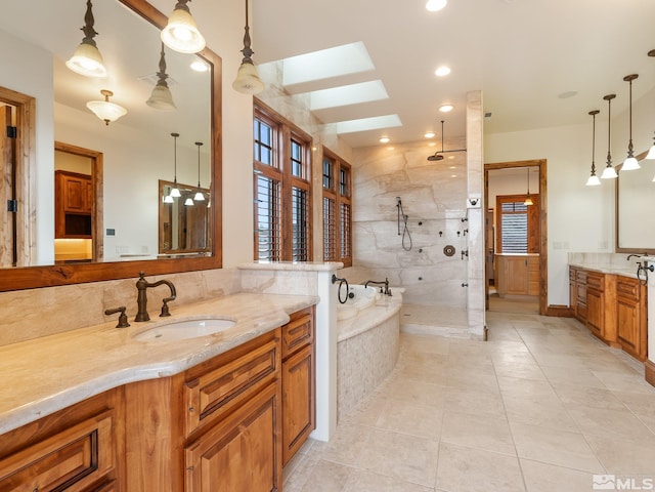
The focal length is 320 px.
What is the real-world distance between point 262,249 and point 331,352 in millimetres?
1824

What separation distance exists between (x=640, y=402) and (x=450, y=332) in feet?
6.35

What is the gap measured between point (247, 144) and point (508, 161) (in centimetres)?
488

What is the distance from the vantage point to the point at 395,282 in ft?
19.9

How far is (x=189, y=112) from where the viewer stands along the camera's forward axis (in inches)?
77.9

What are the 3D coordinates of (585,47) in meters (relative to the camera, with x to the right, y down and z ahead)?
(2.54, -1.95, 3.13)

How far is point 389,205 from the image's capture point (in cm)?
611

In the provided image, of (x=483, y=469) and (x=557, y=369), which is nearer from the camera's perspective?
(x=483, y=469)

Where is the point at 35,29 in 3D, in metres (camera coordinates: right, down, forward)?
(-1.13, -0.84, 1.24)

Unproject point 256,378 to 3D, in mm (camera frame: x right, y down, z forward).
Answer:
(-303, 564, 1354)

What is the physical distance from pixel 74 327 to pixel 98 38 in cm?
127

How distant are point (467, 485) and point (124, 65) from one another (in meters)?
2.73

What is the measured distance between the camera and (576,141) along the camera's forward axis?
5160mm

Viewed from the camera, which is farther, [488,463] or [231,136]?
[231,136]

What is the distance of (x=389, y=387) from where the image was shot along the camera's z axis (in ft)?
9.18

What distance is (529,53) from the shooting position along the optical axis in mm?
3217

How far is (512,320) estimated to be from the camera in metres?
5.16

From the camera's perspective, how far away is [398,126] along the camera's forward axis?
5195 millimetres

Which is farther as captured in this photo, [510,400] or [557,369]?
[557,369]

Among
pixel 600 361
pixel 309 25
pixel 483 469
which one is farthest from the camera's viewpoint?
pixel 600 361

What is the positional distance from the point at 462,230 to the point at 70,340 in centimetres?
563

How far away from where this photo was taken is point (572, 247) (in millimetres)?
5203

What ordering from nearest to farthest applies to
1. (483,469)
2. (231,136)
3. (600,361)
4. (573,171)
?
(483,469)
(231,136)
(600,361)
(573,171)
